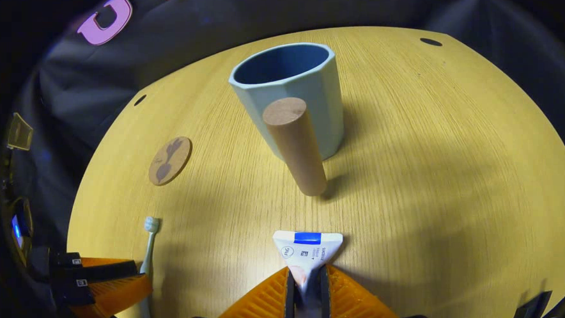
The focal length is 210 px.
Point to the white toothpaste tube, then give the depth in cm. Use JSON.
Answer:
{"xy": [308, 250], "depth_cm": 12.7}

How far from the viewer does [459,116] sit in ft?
0.54

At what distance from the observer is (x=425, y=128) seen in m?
0.17

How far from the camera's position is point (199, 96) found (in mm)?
344

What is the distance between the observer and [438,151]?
0.495 ft

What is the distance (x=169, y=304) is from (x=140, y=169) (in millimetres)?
231

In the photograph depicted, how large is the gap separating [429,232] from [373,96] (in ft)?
0.59

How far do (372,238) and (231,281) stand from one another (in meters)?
0.12

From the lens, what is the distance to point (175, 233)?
0.18 meters

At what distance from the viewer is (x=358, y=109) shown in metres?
0.21

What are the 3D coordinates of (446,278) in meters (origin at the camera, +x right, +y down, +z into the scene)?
(0.116, 0.093, 0.086)

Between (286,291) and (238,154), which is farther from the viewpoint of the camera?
(238,154)

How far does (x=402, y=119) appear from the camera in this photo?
0.605 feet

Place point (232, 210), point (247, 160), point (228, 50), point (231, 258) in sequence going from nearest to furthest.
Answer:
point (231, 258) < point (232, 210) < point (247, 160) < point (228, 50)

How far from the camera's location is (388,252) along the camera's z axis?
116 mm

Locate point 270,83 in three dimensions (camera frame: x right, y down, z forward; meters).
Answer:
(-0.008, -0.049, 0.109)

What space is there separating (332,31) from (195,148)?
1.495ft

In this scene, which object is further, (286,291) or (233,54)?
(233,54)

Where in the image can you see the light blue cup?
[292, 94]
